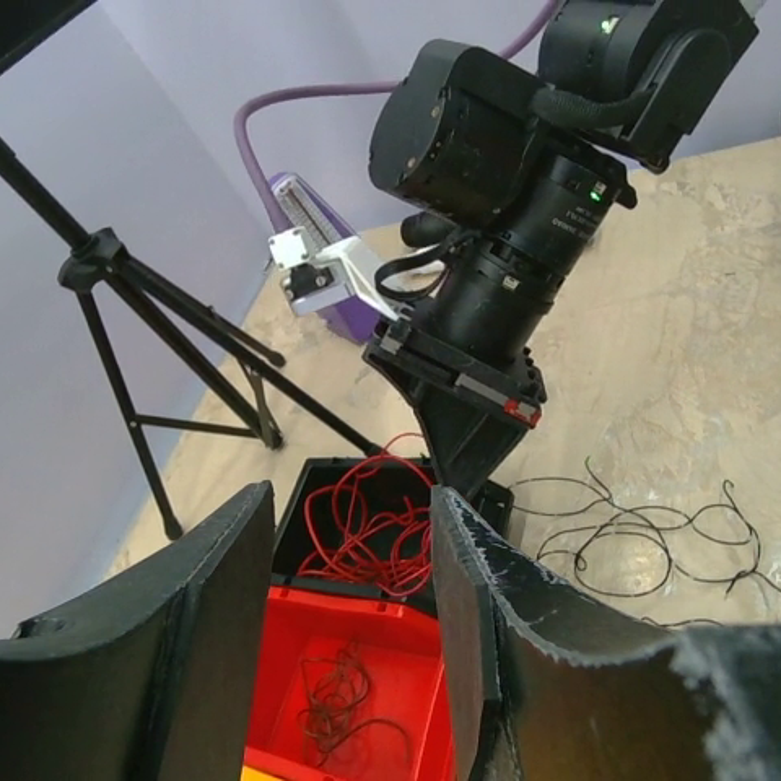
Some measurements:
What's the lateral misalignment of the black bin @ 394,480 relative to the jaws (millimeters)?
Right by 18 millimeters.

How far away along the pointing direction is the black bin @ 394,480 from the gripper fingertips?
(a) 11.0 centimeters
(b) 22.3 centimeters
(b)

